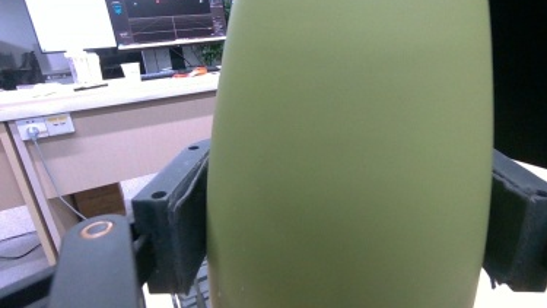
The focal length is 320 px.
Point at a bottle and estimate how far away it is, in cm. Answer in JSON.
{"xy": [350, 139], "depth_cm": 5.7}
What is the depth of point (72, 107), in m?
1.26
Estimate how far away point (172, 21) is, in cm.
173.7
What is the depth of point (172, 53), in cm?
190.2
